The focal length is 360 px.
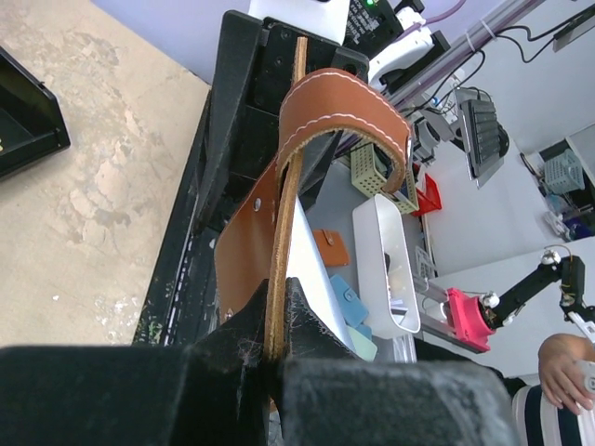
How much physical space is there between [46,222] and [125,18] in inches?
19.01

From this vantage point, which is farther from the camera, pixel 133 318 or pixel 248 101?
pixel 133 318

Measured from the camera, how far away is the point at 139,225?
52.1 centimetres

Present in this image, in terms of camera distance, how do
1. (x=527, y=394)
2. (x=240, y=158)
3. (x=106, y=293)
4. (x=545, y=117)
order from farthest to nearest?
(x=545, y=117) > (x=527, y=394) > (x=106, y=293) > (x=240, y=158)

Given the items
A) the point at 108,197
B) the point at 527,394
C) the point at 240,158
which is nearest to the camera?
the point at 240,158

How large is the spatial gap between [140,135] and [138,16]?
285 millimetres

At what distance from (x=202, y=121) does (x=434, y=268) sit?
269.8 centimetres

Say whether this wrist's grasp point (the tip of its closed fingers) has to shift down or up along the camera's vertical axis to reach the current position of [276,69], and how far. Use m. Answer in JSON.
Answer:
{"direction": "up", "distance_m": 0.118}

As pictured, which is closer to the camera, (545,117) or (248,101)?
(248,101)

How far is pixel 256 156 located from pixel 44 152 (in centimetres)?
34.6

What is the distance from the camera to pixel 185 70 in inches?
29.30

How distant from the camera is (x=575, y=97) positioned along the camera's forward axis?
100.31 inches

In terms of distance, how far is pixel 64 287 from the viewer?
0.420 meters

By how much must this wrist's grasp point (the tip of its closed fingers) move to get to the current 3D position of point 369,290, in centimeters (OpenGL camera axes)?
(15.2, -11.2, -62.4)

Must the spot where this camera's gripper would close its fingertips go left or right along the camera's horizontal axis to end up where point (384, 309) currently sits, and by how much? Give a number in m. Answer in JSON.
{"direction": "right", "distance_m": 0.172}

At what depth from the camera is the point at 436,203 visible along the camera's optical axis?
322.0 cm

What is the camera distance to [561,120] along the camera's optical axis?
8.891 ft

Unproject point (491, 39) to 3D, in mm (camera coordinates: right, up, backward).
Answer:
(365, 360, -689)

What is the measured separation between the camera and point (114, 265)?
0.472 meters

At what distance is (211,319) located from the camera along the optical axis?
0.527 meters

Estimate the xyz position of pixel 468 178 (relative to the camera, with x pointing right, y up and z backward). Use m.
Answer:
(1.440, 0.410, -3.123)

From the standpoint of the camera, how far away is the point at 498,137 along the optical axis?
918 mm

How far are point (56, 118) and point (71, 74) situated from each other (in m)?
0.156

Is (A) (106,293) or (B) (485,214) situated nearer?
(A) (106,293)

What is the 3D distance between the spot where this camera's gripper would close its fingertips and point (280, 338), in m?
0.062

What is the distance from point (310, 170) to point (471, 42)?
67.6cm

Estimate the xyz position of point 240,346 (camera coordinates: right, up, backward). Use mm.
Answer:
(-13, -26, -78)
